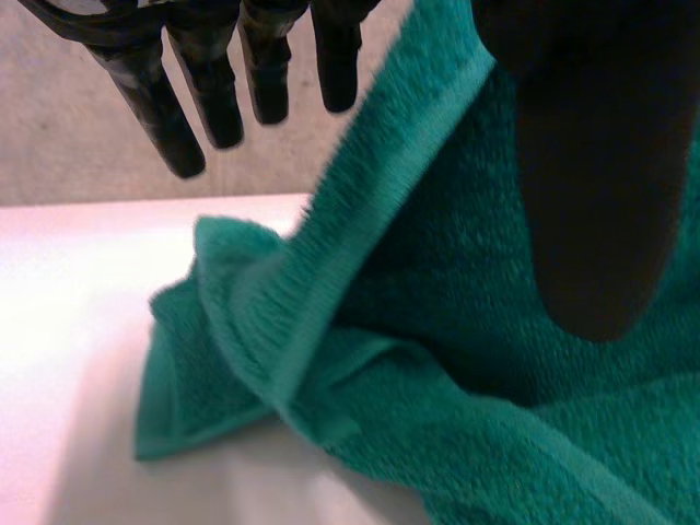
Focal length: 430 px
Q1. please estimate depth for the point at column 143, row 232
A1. Depth: 0.495 m.

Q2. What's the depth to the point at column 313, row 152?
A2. Close to 0.688 m.

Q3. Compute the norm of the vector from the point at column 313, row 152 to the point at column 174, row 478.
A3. Estimated: 0.540 m.

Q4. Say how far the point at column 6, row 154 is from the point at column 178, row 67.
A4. It comes to 0.240 m.

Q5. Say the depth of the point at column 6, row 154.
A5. It's 0.530 m away.

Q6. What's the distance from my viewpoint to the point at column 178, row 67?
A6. Around 0.570 m.

